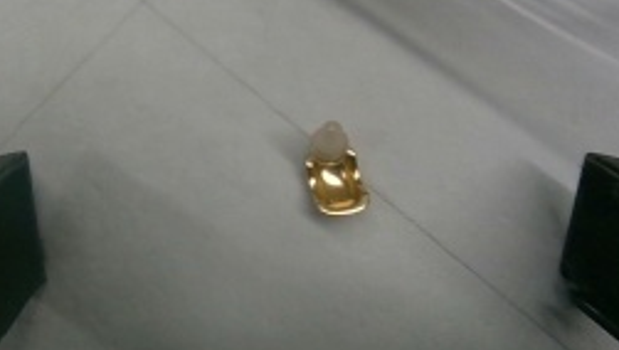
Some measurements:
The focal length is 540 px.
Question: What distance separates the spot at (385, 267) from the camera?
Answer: 99 mm

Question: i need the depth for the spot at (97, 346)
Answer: 91 mm

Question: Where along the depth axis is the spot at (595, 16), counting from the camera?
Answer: 110 mm

